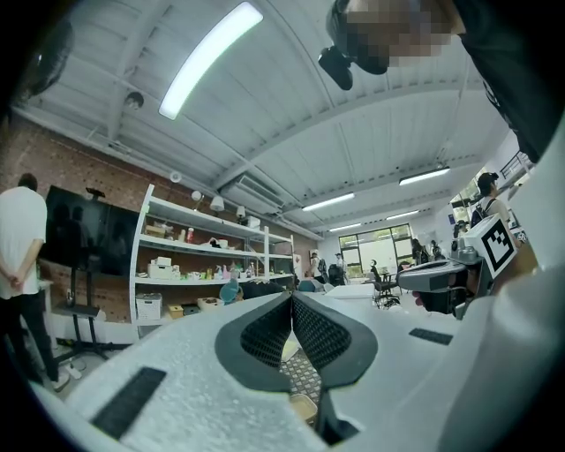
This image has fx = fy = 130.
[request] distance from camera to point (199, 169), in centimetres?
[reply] It's about 210.8 cm away.
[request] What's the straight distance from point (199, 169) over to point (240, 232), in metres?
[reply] Around 1.430 m.
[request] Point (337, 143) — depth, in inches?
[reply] Its depth is about 72.1 in.
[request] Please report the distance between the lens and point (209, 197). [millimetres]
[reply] 2378 mm from the camera.
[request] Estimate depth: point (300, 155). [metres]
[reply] It's 2.089 m away.
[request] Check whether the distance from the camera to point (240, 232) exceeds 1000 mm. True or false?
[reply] True.
